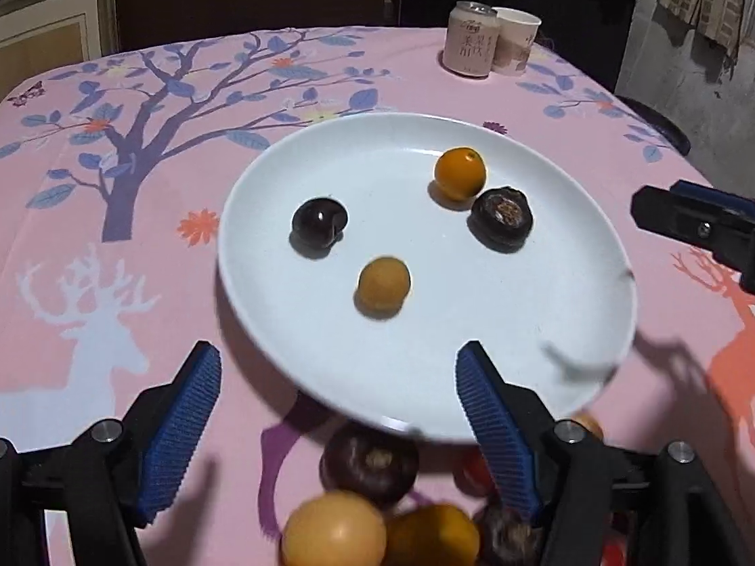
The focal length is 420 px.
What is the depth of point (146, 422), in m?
0.077
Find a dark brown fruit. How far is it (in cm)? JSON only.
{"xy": [500, 219], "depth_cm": 25.7}
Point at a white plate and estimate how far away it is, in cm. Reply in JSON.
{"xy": [513, 340], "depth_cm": 21.5}
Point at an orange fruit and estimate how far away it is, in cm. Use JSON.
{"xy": [460, 175], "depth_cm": 27.2}
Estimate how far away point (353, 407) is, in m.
0.156
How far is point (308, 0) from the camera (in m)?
1.115
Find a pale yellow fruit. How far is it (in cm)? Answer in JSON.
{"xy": [383, 286], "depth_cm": 21.3}
